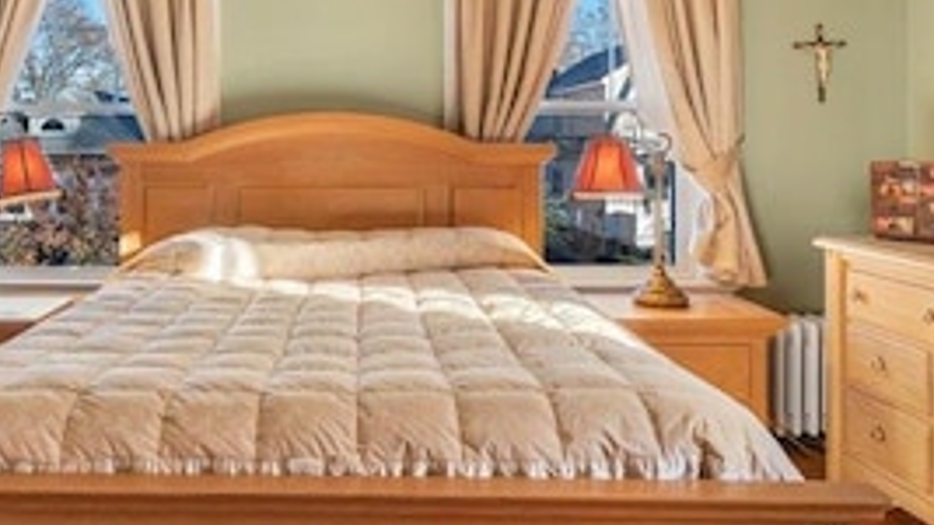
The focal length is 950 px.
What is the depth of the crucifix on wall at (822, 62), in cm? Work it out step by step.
Opposite edges: (797, 39), (826, 102)
Real size ≈ 28.3 cm
Size in the image = √((826 − 797)² + (102 − 39)²) = 69 px
Distance from the camera = focal length × real size ÷ size in the image = 950 × 28.3 ÷ 69 = 389.6 cm
